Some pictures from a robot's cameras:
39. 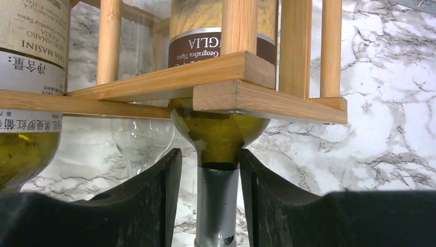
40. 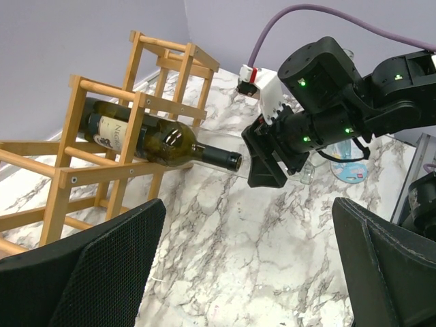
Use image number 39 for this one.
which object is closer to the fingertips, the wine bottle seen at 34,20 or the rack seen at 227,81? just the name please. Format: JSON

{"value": "rack"}

